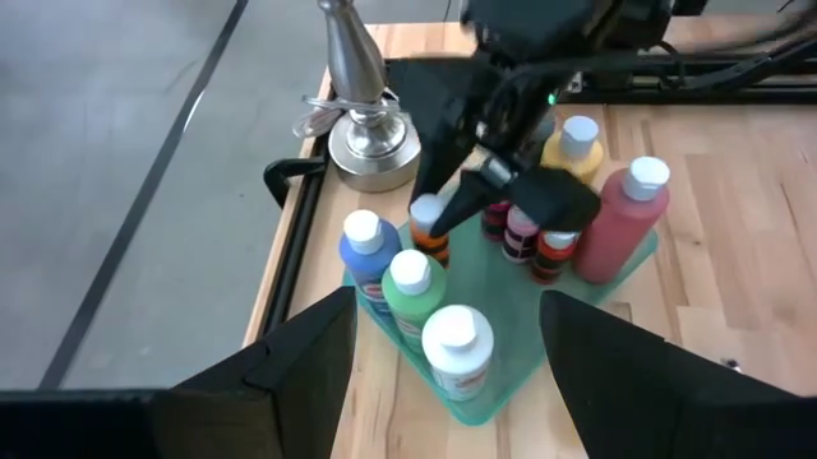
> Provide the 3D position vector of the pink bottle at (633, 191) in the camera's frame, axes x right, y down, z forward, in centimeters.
(16.9, -3.2, 31.3)
